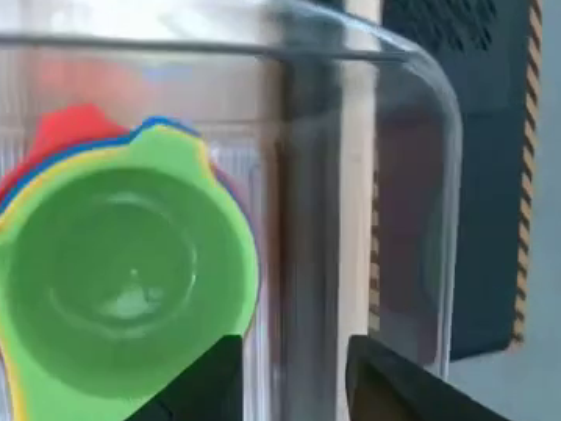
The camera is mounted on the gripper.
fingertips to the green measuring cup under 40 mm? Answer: no
